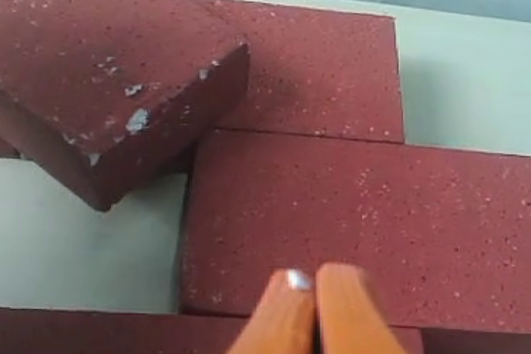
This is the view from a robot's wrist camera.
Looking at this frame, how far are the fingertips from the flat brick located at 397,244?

around 283 mm

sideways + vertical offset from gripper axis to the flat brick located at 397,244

right 45 mm; down 126 mm

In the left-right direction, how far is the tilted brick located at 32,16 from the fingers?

left 157 mm

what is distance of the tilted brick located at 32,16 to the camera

around 401 mm

